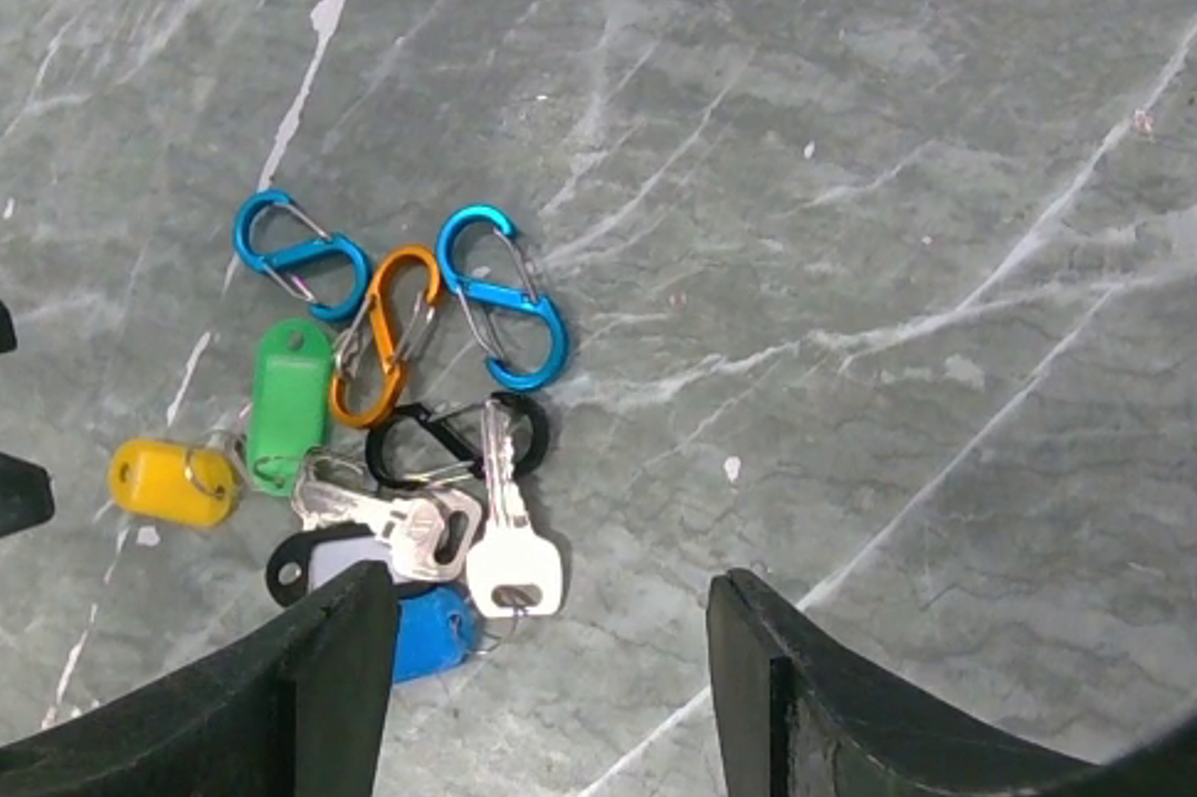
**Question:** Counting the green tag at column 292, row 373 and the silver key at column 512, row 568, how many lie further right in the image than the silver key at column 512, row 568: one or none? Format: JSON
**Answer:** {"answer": "none"}

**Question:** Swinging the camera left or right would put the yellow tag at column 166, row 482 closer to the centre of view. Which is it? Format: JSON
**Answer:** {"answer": "left"}

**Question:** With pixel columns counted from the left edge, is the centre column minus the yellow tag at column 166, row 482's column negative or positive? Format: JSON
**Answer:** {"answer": "positive"}

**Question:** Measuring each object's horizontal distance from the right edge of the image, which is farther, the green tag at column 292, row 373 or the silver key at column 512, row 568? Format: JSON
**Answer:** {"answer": "the green tag"}

